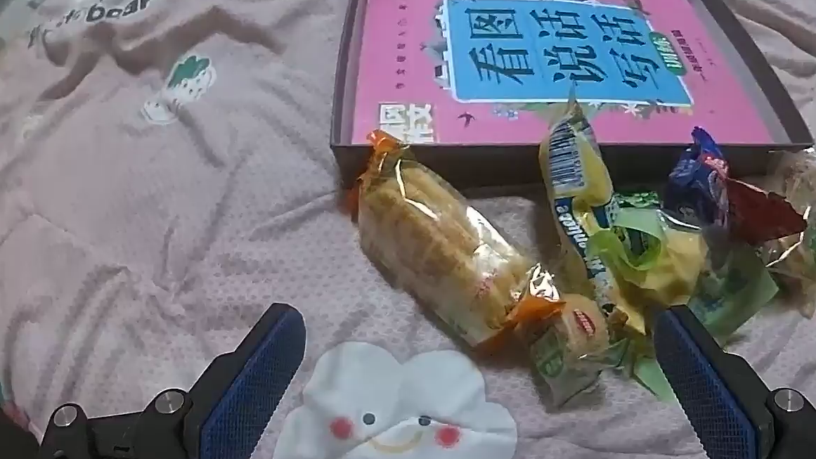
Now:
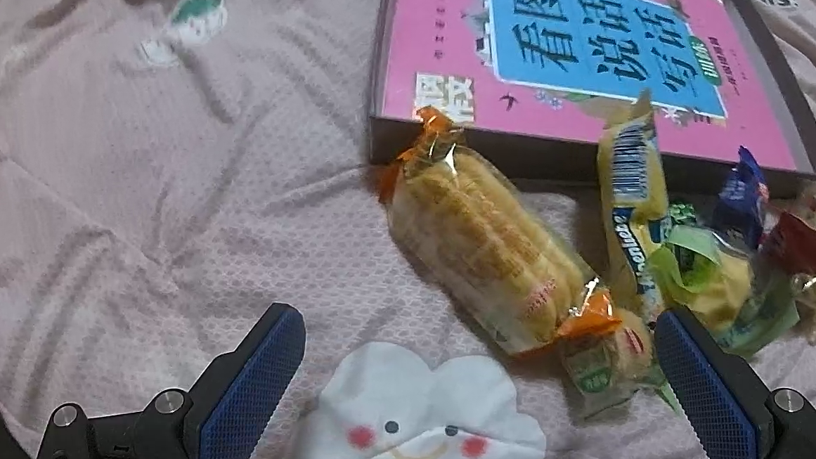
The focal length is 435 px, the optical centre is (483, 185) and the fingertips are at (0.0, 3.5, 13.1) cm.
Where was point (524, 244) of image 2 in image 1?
[465, 240]
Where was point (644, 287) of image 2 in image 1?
[593, 270]
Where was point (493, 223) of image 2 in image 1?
[437, 224]
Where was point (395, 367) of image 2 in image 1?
[368, 364]
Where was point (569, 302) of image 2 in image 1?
[514, 289]
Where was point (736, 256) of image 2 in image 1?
[684, 230]
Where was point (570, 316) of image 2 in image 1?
[516, 302]
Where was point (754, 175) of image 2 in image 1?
[705, 151]
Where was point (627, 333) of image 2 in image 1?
[577, 315]
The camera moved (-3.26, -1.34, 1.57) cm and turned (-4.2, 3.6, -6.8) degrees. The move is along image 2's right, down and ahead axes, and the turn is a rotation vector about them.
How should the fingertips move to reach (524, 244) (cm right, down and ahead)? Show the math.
Match in image 1: (465, 240)
Lens distortion: small
Corrected for the turn = (465, 240) rotated by (4.2, -3.6, 6.8) degrees = (433, 204)
Parallax in x = 433 - 524 = -91 px
Pixels from centre = 433 - 483 = -50 px
Depth = (focal length × move right - pixels from centre × move ahead) / parallax = (435 × (-3.26) - (-50) × 1.57) / (-91) = (-1418.1 - (-78.5)) / (-91) = -1339.6 / (-91) = 14.7 cm
Right of the camera = (x - centre x) × depth / focal length = (524 - 483) × 14.7 / 435 = 1.4 cm
Down from the camera = (y - centre y) × depth / focal length = (244 - 185) × 14.7 / 435 = 2.0 cm
From the fingertips = (right, down, depth) - fingertips = (1.4, 2.0, 14.7) - (0.0, 3.5, 13.1) = (1.4, -1.5, 1.6) cm
If I closed now, would that point be between the fingertips? no
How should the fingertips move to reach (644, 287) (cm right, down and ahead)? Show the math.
Match in image 1: (593, 270)
Lens distortion: too large to triangulate
Estimated depth ≈ 15.8 cm
Right of the camera ≈ 6.2 cm
Down from the camera ≈ 3.9 cm
From the fingertips = (right, down, depth) - fingertips = (6.2, 3.9, 15.8) - (0.0, 3.5, 13.1) = (6.2, 0.4, 2.7) cm
If I closed now, would that point be between the fingertips? no
